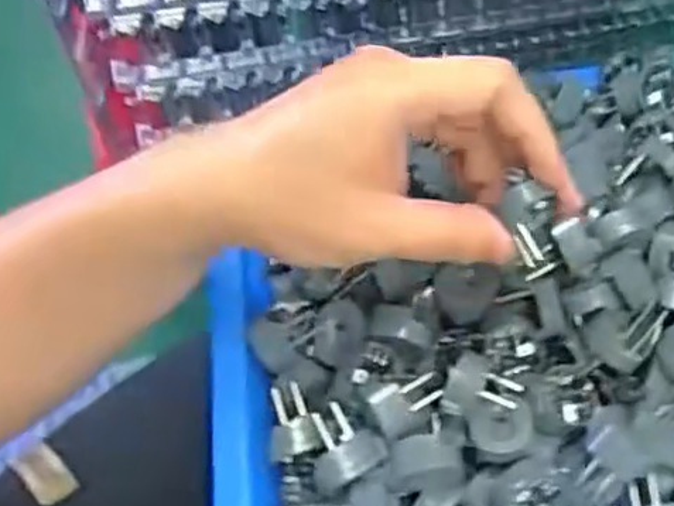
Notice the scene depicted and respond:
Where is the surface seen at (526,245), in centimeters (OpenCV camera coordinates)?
(7.2, -0.3, 34.2)

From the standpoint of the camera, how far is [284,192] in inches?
13.66

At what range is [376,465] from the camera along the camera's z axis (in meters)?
0.366

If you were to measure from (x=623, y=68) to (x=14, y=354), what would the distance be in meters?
0.310

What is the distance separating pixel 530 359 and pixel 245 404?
11.9cm

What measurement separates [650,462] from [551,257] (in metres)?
0.097

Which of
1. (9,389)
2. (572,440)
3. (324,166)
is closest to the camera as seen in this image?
(324,166)

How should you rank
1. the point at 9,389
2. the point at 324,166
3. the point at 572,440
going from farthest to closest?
the point at 9,389 > the point at 572,440 > the point at 324,166

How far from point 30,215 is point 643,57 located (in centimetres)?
29.7

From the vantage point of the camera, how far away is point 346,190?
0.336 m

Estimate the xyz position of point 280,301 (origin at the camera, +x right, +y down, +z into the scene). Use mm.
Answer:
(-24, 22, 441)

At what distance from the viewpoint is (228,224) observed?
364 mm

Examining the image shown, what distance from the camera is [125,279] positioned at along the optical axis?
39.3 cm

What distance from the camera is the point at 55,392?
0.425 meters

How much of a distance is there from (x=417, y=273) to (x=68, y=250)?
14.4cm

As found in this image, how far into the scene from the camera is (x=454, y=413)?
0.377 m

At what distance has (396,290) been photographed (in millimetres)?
421

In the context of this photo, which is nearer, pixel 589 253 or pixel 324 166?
pixel 324 166

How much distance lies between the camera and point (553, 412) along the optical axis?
0.375 metres

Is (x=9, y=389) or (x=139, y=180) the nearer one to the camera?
(x=139, y=180)

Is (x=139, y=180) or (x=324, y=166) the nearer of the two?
(x=324, y=166)

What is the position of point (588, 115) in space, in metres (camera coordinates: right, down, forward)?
(0.128, -0.070, 0.451)

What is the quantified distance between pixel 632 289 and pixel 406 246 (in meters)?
0.105
